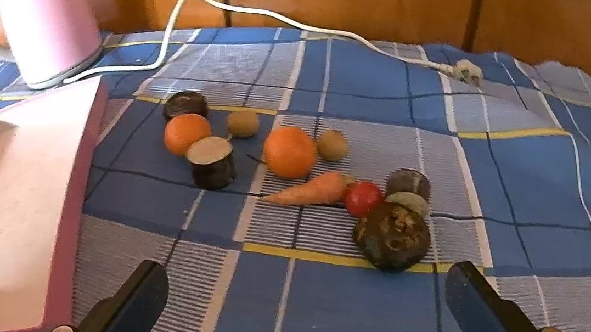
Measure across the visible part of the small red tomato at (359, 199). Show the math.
True span ≈ 2.6 cm
Endpoints: (347, 210), (376, 185)
Span in the image = √((376 - 347)² + (210 - 185)²) = 38 px
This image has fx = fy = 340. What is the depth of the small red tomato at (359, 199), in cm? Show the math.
Depth = focal length · true span / span in the image = 340 · 2.6 / 38 = 23.3 cm
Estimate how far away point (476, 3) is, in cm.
42.1
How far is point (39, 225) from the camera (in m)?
0.200
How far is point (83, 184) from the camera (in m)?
0.224
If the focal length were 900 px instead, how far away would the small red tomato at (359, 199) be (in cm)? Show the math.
Depth = focal length · true span / span in the image = 900 · 2.6 / 38 = 61.6 cm
